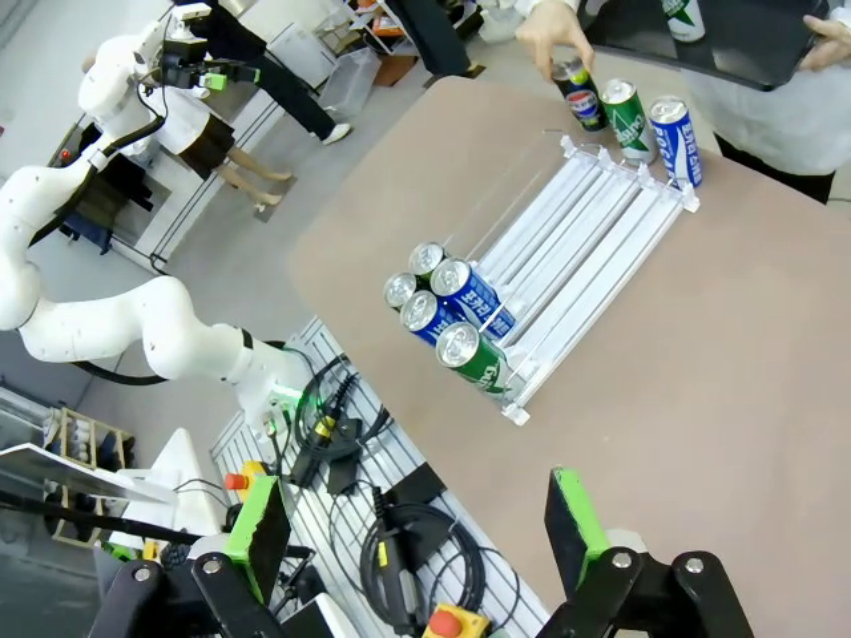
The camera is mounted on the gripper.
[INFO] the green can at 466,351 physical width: 4.6 centimeters.
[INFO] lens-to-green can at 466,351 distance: 50.2 centimeters.
